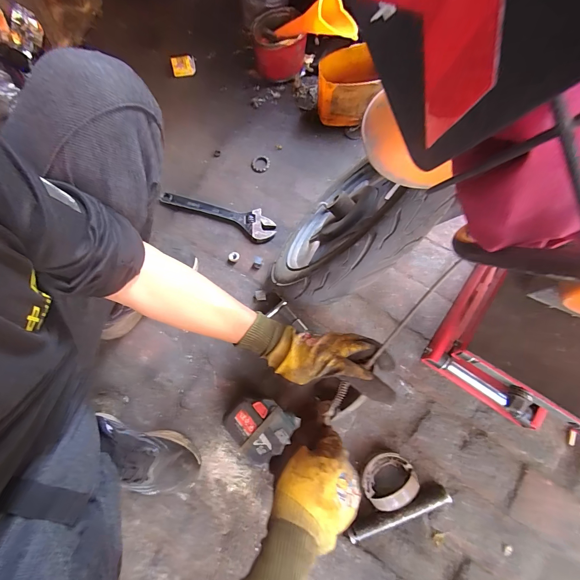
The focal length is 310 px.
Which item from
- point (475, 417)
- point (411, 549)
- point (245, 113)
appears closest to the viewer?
point (411, 549)

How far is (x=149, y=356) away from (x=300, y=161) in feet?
1.871

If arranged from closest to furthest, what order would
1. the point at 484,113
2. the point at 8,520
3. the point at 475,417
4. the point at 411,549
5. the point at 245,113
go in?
1. the point at 484,113
2. the point at 8,520
3. the point at 411,549
4. the point at 475,417
5. the point at 245,113

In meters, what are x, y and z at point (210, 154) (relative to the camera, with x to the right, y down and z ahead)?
(-0.201, -0.336, 0.793)

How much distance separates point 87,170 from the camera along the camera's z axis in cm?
32.0

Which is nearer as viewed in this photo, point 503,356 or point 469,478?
point 503,356

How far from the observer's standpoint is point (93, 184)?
1.082ft

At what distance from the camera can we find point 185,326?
406 mm

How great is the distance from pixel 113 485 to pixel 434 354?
588 mm

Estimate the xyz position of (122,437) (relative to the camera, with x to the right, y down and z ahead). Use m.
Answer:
(-0.295, 0.259, 0.516)

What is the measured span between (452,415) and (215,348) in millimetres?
500

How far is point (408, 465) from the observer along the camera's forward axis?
580mm

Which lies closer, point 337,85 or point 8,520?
point 8,520

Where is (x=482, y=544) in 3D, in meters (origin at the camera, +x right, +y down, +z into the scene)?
(0.348, 0.466, 0.559)

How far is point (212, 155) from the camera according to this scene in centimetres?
79.2

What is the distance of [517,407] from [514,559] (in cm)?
31.4

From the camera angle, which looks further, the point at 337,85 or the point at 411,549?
the point at 337,85

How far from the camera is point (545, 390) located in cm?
49.1

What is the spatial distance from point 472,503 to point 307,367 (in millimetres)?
467

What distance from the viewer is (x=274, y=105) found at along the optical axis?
839mm

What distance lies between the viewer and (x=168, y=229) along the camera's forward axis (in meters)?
0.714

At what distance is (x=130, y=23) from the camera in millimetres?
925

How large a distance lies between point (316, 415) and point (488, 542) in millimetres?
488
